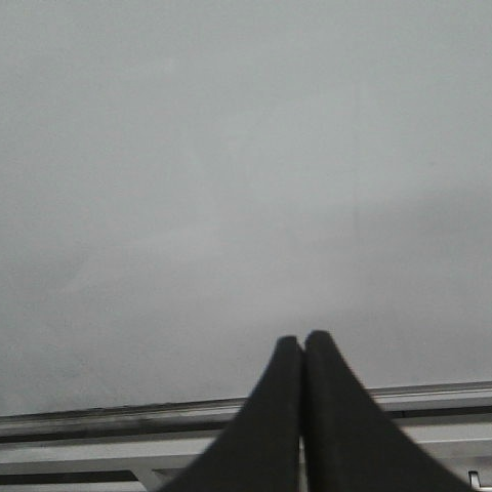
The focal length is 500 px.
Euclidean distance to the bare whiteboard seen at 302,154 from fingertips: 0.13 m
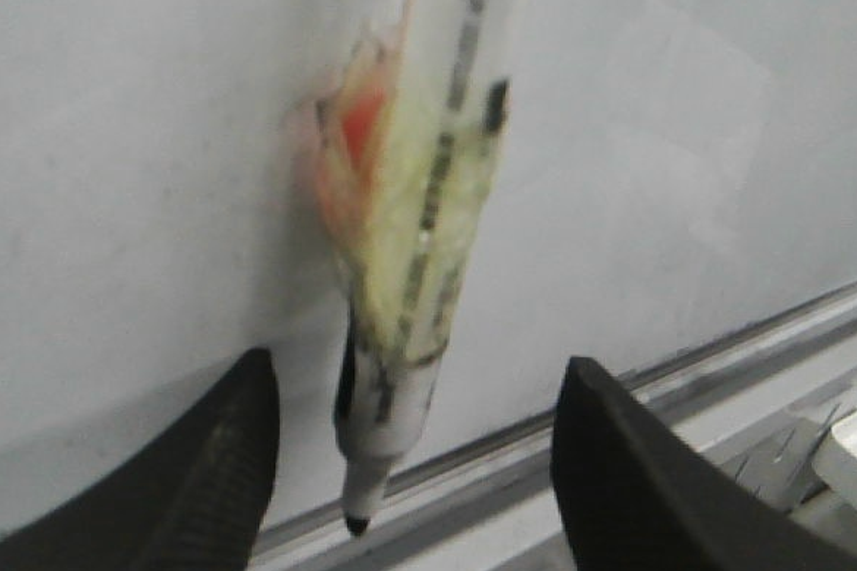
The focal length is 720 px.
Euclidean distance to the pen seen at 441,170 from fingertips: 0.05 m
